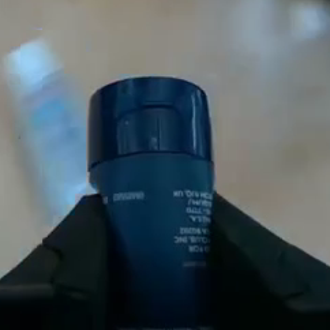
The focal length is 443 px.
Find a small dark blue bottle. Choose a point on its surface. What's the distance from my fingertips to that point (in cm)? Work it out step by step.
Where the fingertips would meet: pixel (152, 205), depth ≈ 11.0 cm
Small dark blue bottle: pixel (149, 191), depth ≈ 8.4 cm
Forward = object depth - fingertip depth = 8.4 - 11.0 = -2.6 cm
Right of the fingertips ≈ -0.3 cm
Down from the fingertips ≈ -0.7 cm
Total distance = √(forward² + right² + down²) = √((-2.6)² + (-0.3)² + (-0.7)²) = 2.7 cm
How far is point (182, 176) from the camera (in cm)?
8.6
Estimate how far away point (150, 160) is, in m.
0.09
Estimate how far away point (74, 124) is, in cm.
21.6
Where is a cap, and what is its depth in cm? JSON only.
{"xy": [149, 120], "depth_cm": 8.9}
